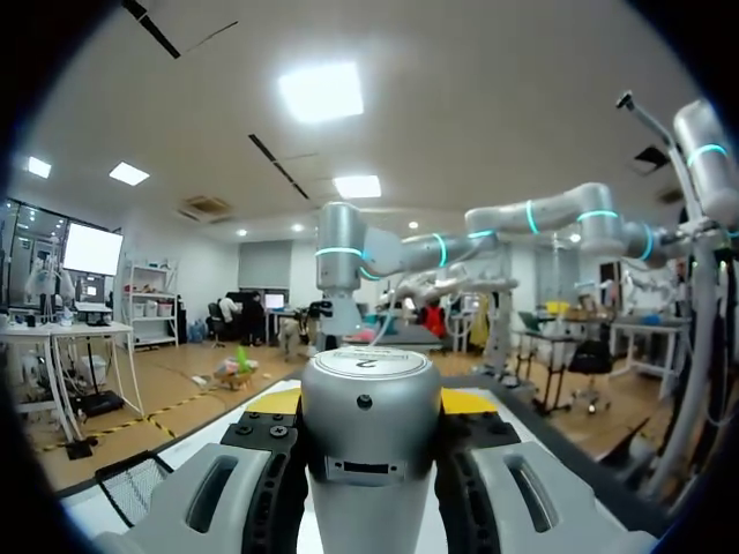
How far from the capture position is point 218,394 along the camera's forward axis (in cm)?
195.1

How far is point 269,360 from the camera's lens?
11.466 ft

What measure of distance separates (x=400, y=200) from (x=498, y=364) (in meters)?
2.80

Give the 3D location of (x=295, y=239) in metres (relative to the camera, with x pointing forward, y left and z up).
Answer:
(5.111, 1.758, 1.010)

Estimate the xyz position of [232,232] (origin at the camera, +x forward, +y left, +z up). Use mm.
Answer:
(4543, 3063, 1139)

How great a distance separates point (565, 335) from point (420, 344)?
1.34 meters

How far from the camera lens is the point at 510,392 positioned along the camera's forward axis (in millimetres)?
552

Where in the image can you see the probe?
[370,427]

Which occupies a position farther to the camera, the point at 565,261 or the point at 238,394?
the point at 565,261

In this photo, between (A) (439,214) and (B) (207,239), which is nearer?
(A) (439,214)

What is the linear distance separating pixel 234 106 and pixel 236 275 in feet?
14.95

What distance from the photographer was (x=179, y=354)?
2.95 m

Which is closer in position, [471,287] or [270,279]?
[471,287]

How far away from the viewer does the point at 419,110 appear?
173.6cm

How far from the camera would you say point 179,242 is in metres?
3.77

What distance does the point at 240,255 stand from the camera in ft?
16.66

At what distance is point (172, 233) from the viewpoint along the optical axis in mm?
3594

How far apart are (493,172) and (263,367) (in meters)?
4.10
